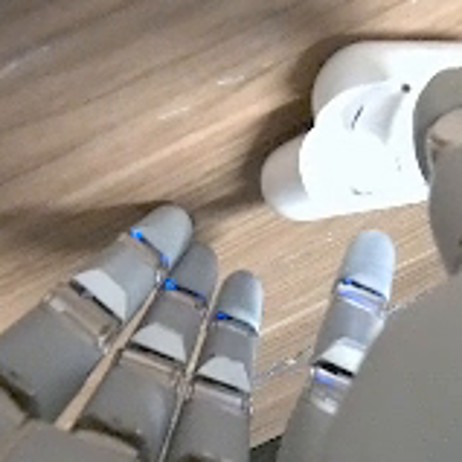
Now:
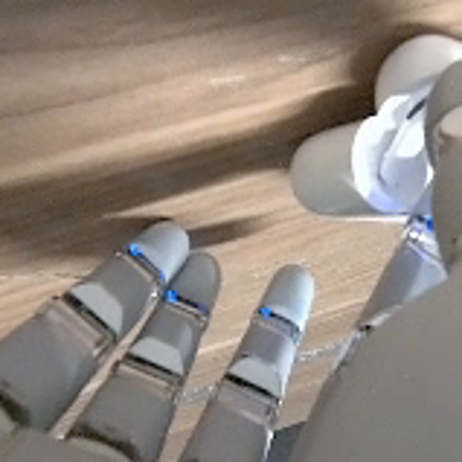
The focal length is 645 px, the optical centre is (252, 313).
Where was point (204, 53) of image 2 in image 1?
[142, 98]
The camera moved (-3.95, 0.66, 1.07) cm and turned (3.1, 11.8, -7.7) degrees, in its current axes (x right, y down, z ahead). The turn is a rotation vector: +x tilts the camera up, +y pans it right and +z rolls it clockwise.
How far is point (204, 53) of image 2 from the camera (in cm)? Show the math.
In image 1: (142, 98)
Lens distortion: small, but non-square pixels can throw off triangulation
Depth ≈ 13.2 cm
